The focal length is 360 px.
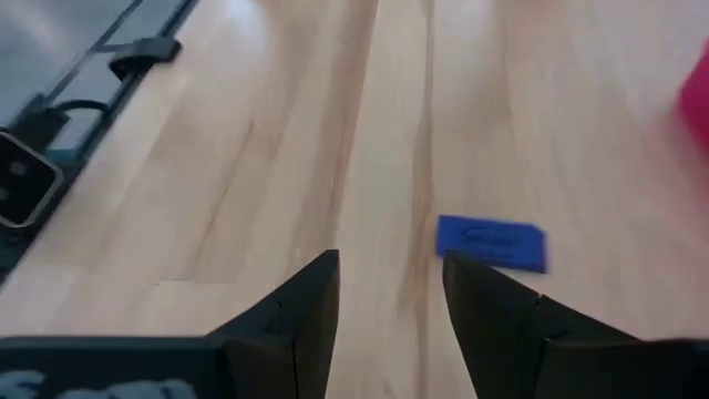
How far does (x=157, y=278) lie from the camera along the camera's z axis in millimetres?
187

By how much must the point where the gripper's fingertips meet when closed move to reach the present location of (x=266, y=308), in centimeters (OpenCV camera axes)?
(-2.8, 0.2, -4.1)

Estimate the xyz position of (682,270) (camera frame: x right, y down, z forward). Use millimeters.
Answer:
(140, 29, 152)

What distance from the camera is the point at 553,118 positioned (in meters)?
0.209

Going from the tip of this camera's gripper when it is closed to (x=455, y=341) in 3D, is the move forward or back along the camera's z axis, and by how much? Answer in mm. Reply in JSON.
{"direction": "forward", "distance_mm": 41}

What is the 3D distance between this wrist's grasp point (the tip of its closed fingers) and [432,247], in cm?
7.1

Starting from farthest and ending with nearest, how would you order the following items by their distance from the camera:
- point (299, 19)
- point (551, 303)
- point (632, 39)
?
point (299, 19) > point (632, 39) > point (551, 303)

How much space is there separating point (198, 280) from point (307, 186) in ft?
0.249

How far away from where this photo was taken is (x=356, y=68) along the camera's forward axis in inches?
10.31

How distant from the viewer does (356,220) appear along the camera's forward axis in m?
0.190

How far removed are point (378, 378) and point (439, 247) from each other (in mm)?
63

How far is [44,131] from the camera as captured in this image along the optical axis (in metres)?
0.228

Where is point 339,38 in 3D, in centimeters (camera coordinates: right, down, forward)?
(-1.4, -13.1, 28.6)

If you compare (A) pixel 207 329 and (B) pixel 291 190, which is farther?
(B) pixel 291 190

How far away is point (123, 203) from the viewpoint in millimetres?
221

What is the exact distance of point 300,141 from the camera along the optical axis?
0.228 meters

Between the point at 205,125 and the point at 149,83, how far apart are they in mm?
87

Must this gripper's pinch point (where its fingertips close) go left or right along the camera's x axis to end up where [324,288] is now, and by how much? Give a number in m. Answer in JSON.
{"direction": "left", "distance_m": 0.018}

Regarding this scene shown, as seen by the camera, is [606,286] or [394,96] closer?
[606,286]

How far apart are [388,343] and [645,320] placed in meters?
0.105

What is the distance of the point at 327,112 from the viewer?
0.240m

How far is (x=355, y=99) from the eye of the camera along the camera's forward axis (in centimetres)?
24.3

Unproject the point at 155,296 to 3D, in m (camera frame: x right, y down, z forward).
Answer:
(-0.102, 0.048, 0.181)

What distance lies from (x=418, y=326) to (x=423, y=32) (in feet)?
0.723

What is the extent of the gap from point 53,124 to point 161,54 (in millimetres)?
103

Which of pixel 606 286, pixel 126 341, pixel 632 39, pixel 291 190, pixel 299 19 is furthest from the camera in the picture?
pixel 299 19

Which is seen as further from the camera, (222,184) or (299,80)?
(299,80)
